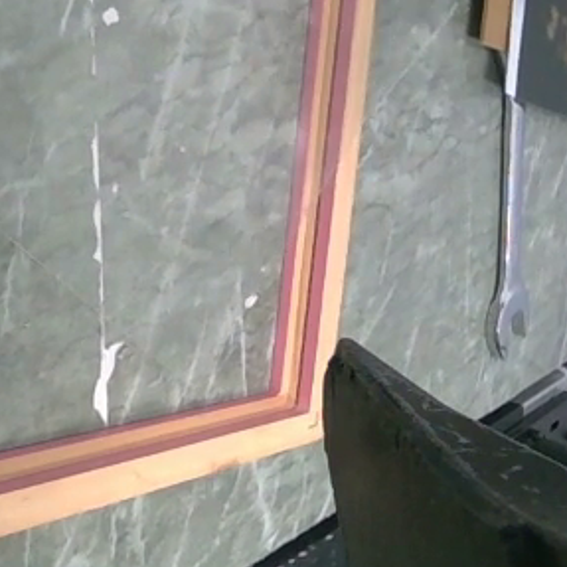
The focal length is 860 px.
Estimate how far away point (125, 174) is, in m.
0.317
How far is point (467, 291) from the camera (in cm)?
52.7
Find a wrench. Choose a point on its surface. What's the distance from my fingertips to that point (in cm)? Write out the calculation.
Where the fingertips would meet: pixel (132, 350), depth: about 14.9 cm
Wrench: pixel (510, 305), depth: about 56.2 cm
Ahead = object depth - fingertip depth = 56.2 - 14.9 = 41.3 cm
Right of the fingertips: about 23.3 cm
Down from the fingertips: about 1.9 cm
Total distance = sqrt(ahead^2 + right^2 + down^2) = sqrt(41.3^2 + 23.3^2 + 1.9^2) = 47.5 cm
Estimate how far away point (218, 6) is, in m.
0.336
